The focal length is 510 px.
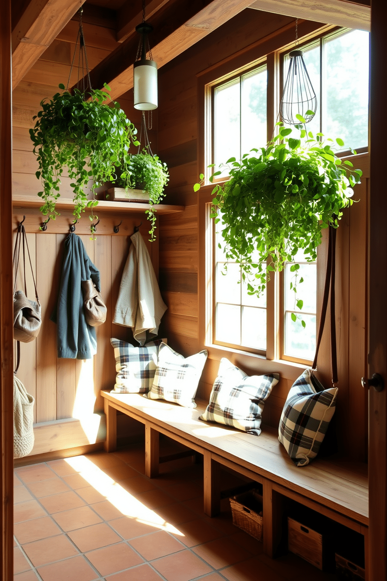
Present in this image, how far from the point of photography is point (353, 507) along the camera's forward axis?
212 centimetres

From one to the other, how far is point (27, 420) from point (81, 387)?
76 cm

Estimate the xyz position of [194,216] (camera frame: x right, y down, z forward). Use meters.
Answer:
(0.00, -0.56, 3.90)

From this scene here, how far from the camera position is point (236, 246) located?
250cm

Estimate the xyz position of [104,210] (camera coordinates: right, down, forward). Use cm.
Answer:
(-71, -63, 406)

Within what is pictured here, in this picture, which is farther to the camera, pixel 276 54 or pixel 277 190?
pixel 276 54

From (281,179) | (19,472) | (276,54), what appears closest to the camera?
(281,179)

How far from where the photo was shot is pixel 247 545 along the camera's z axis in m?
2.70

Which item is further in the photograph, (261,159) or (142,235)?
(142,235)

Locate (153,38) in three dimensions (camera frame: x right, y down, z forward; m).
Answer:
(-0.19, -1.20, 2.45)

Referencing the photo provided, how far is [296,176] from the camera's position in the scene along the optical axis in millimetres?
2256

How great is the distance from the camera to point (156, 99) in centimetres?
255

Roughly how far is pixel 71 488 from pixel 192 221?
2.08 meters

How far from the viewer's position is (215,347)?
3.68 meters

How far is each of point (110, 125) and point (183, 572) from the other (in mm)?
2185

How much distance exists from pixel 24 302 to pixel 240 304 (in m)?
1.47

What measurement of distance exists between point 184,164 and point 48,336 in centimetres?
168

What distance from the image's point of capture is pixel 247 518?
2.79 metres

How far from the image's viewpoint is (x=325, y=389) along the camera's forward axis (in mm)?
2785

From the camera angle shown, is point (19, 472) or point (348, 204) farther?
point (19, 472)

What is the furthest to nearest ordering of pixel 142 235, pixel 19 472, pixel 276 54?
1. pixel 142 235
2. pixel 19 472
3. pixel 276 54

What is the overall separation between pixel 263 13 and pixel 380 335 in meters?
2.45

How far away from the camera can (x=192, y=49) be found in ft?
12.5
